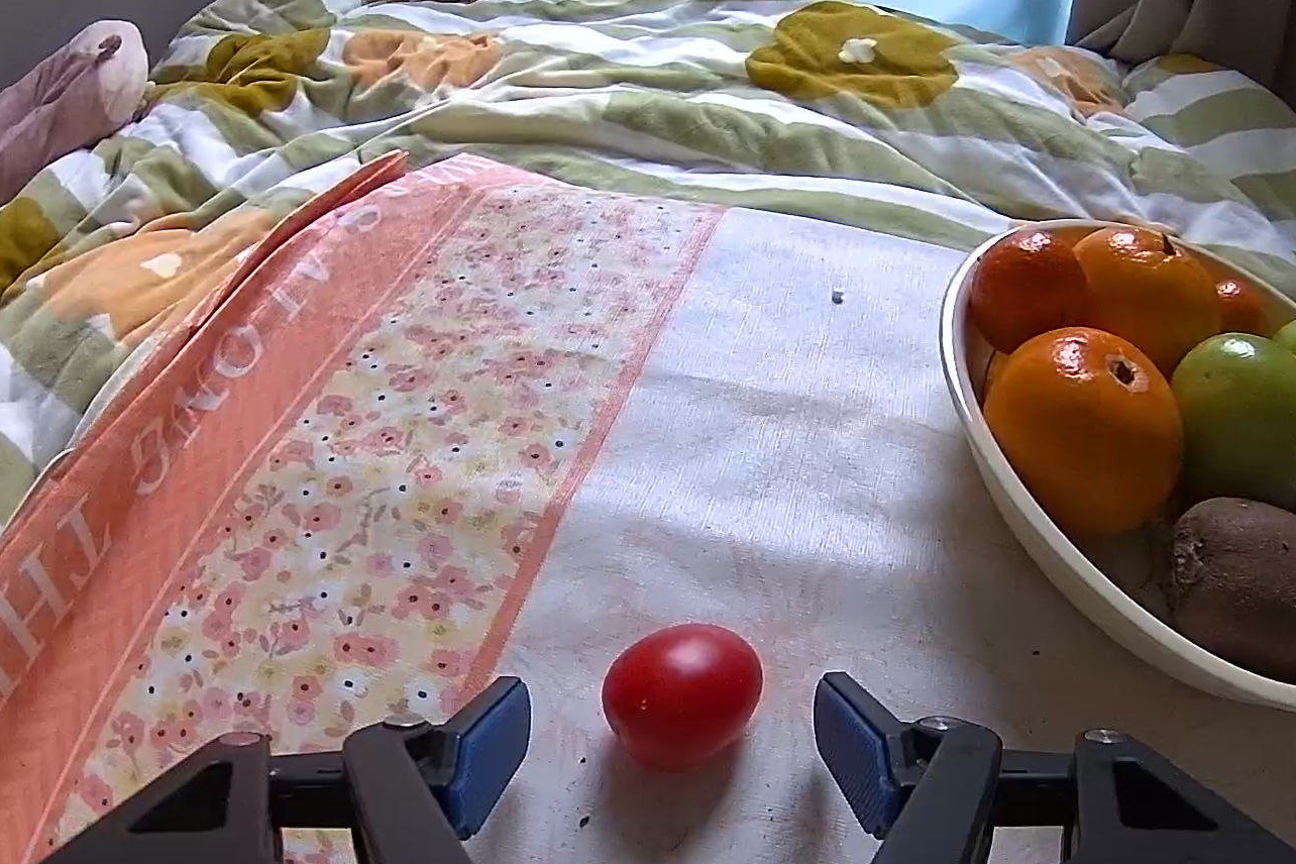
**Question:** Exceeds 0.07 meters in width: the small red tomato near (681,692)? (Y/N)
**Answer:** N.

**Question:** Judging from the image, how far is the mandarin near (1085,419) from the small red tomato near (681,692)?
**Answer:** 11.6 centimeters.

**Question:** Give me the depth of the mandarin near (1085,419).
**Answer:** 16.3 centimeters.

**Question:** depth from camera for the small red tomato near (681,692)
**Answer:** 15.2 centimeters.

